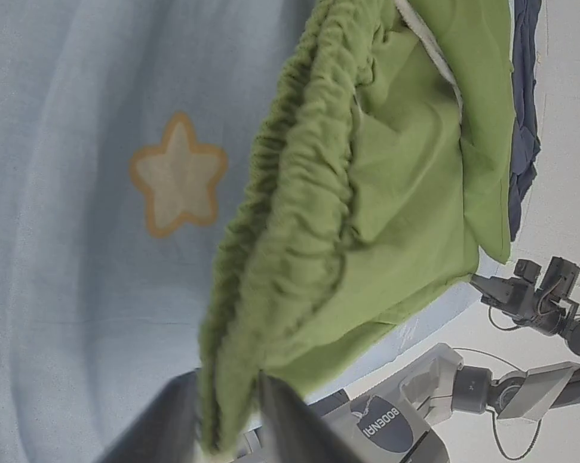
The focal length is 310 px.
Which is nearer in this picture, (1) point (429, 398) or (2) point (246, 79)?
(2) point (246, 79)

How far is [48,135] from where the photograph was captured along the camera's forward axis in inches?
2.39

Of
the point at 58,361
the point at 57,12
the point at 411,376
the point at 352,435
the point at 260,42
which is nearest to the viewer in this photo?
the point at 57,12

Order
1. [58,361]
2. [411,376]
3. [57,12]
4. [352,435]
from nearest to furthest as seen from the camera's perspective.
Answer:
1. [57,12]
2. [58,361]
3. [352,435]
4. [411,376]

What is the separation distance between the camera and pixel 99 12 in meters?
0.060

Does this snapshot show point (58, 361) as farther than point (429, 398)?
No

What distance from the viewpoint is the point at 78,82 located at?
2.46 inches

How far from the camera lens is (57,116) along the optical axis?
6.1cm

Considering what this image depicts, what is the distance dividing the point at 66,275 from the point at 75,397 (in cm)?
4.6

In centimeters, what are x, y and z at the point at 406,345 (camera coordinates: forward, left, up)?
(34.3, -13.6, -12.9)

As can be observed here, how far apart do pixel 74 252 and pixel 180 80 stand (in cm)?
6.1

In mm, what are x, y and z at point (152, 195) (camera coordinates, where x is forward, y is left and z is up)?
(88, 42, 11)

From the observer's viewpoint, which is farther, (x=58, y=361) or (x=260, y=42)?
(x=260, y=42)

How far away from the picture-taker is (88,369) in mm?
84

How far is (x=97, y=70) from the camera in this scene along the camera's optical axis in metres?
0.065

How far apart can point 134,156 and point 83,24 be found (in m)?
0.039

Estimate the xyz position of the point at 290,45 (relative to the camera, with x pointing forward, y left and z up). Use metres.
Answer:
(0.112, -0.002, 0.074)

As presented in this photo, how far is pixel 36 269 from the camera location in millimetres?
66

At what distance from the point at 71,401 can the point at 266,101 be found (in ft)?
0.426

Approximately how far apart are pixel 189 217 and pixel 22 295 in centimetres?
5.8

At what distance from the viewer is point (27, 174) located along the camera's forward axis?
5.9 centimetres

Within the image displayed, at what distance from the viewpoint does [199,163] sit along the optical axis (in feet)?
0.320
